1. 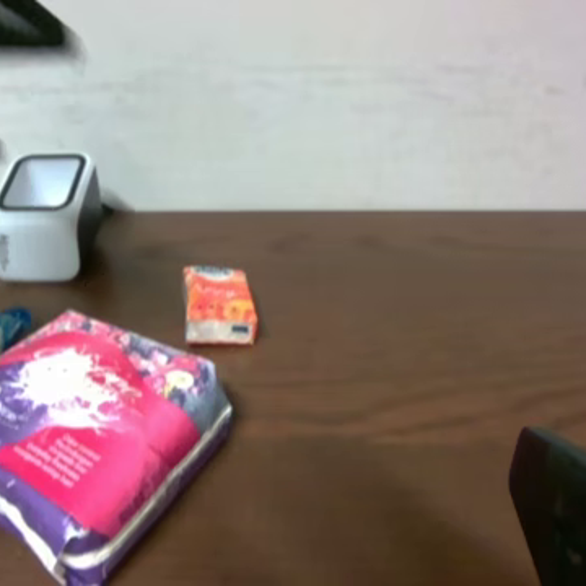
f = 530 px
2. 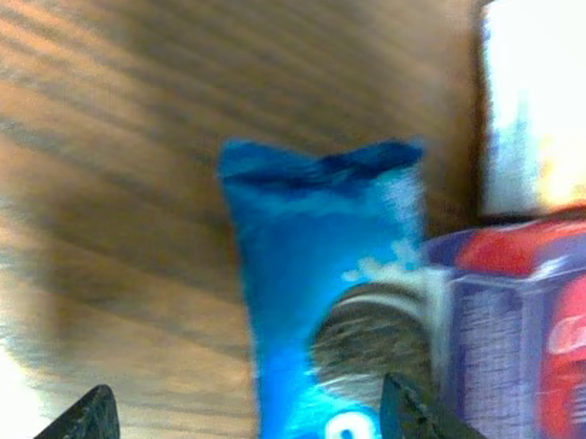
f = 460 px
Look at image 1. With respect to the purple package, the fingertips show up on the right side of the frame.
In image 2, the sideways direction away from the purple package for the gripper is left.
